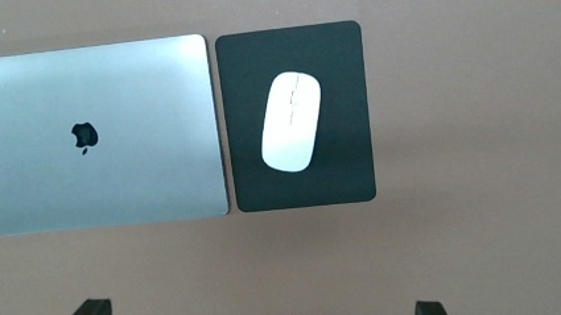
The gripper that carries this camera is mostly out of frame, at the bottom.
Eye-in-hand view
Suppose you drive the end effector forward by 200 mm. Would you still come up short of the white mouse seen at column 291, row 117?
Yes
